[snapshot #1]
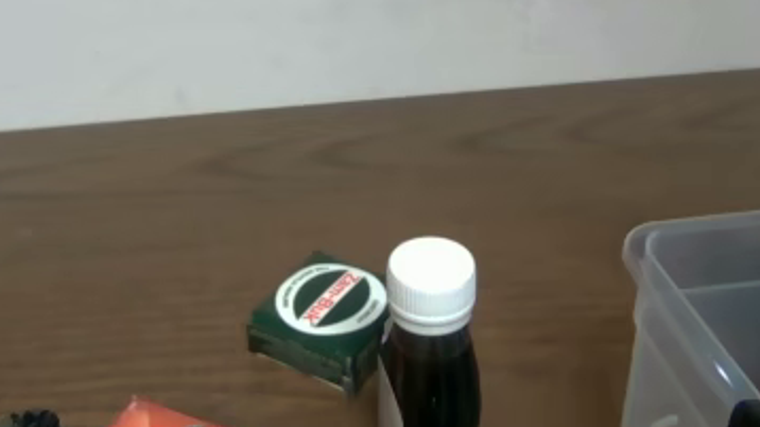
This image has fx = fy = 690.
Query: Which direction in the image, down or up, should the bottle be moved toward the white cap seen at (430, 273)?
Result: Up.
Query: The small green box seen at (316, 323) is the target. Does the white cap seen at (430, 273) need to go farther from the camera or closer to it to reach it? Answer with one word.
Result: Farther.
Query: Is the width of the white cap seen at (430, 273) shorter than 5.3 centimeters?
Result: Yes.
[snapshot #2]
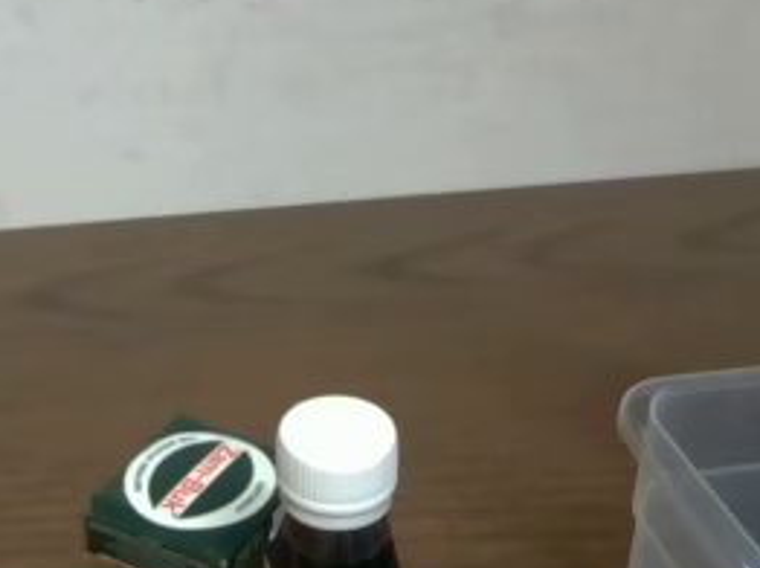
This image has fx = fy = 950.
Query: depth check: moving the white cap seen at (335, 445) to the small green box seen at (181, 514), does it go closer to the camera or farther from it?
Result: Farther.
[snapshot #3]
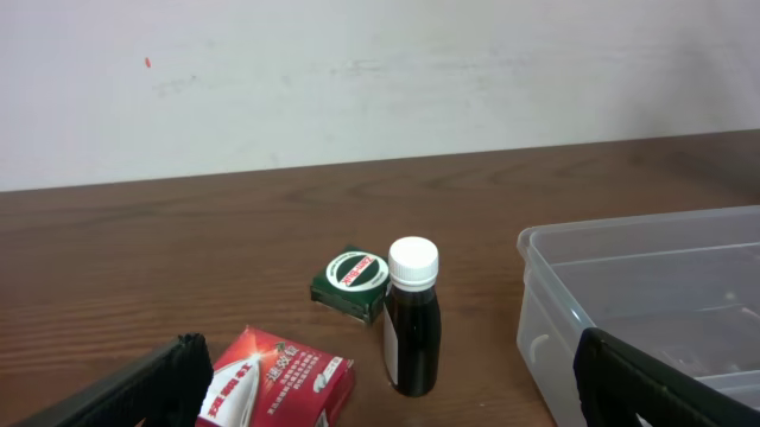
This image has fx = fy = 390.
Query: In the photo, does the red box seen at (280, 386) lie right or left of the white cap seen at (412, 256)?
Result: Left.
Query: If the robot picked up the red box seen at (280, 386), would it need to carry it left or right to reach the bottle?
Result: Right.
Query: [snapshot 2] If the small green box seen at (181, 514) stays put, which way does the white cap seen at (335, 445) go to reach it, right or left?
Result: Left.
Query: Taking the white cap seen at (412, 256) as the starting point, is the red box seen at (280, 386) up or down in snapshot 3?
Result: Down.
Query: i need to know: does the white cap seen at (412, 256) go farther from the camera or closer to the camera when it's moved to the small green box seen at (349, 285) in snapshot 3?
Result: Farther.
